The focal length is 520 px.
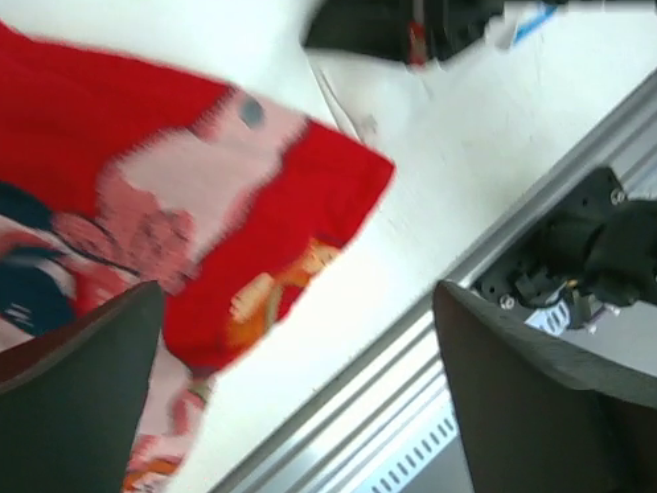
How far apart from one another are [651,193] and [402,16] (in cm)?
47.9

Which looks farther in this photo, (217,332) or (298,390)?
(298,390)

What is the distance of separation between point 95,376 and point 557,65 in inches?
20.96

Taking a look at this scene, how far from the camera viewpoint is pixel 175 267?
0.805 ft

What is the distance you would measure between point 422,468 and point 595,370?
49.8cm

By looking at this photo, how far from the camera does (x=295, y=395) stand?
0.478m

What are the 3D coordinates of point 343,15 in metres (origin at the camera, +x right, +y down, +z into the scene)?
(0.006, -0.121, 0.267)

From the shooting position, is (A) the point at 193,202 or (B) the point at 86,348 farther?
(A) the point at 193,202

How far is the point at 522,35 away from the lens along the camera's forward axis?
47.8 centimetres

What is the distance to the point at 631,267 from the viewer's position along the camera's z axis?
1.389ft

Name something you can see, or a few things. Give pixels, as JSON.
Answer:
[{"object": "pillowcase", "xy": [142, 156]}]

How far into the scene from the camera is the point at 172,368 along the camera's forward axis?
261mm

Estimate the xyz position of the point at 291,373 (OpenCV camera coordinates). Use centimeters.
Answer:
(-3.7, 11.5, 47.3)

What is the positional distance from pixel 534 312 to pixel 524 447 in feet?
1.629

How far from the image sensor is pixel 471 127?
0.493 metres

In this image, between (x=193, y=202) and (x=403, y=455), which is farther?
(x=403, y=455)

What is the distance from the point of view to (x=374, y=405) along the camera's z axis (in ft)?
1.662

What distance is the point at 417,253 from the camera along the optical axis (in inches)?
19.62
